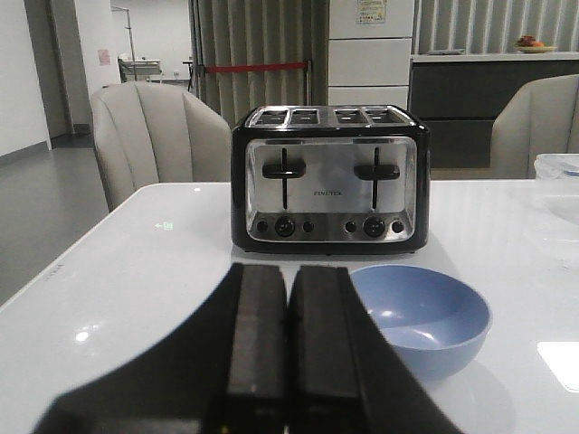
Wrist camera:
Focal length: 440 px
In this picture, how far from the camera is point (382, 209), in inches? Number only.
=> 22.3
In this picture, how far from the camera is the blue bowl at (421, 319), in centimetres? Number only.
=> 43.3
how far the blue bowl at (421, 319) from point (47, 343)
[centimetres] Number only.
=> 36.1
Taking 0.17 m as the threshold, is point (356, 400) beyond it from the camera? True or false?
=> false
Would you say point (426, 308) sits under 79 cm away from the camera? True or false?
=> true
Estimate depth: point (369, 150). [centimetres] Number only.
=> 54.2
